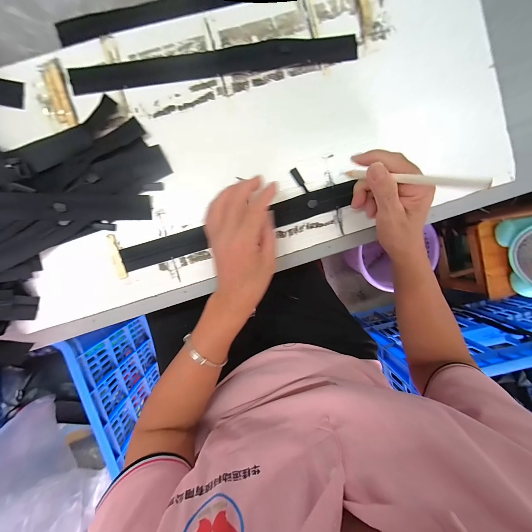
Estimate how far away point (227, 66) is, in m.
0.293
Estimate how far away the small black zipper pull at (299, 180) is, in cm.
30.9
